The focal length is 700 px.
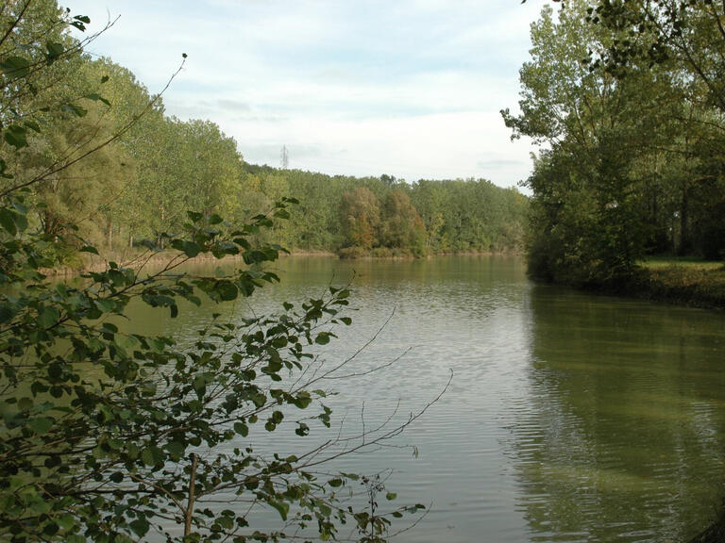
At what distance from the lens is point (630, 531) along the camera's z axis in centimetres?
567

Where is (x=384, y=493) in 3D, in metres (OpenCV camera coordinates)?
(0.21, 2.06, 6.46)

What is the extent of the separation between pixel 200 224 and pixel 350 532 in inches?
128

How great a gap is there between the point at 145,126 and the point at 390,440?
49532 millimetres

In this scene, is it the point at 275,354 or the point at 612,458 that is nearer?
the point at 275,354

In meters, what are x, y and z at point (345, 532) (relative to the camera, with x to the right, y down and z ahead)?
(-0.14, 2.14, 5.70)

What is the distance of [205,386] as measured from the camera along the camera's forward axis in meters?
3.01

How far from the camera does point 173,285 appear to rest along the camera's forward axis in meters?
3.21

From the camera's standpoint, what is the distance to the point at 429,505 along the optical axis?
626cm

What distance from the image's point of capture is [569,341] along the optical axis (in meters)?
16.9

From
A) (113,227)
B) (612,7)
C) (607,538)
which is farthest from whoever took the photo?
(113,227)

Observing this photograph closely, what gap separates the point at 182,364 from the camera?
3.27m

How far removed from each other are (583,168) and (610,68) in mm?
25089

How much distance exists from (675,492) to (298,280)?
111 ft

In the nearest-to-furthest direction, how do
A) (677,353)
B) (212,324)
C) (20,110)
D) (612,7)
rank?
(20,110)
(212,324)
(612,7)
(677,353)

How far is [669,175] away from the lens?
3253cm

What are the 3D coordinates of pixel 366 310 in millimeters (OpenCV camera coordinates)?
(146, 1350, 23984)

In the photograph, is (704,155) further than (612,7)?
Yes

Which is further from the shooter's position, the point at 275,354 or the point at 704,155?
the point at 704,155

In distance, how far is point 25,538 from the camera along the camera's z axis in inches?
102

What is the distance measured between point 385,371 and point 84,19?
407 inches

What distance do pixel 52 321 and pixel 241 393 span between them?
852mm

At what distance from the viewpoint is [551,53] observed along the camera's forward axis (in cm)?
3481
